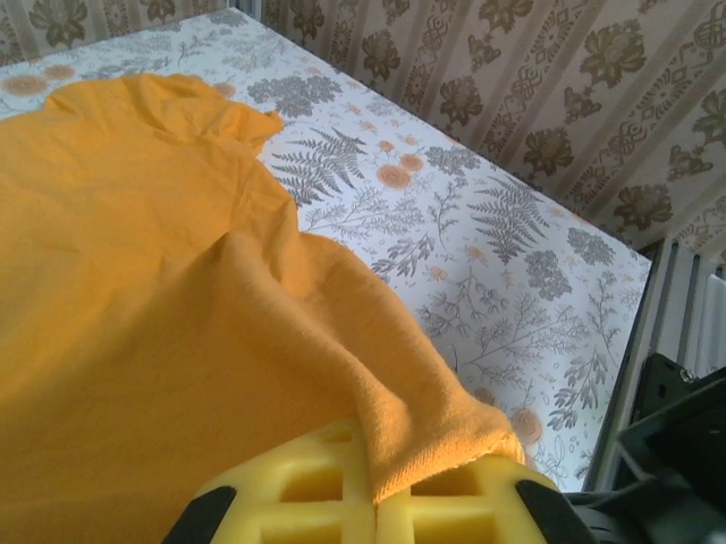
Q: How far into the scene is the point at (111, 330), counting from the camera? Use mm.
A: 313 millimetres.
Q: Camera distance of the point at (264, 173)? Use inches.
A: 16.9 inches.
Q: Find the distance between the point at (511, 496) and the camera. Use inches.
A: 2.4 inches.
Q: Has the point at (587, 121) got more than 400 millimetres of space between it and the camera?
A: Yep.
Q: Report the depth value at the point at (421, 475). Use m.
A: 0.071 metres.
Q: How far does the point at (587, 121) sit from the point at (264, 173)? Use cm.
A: 40.0 centimetres.
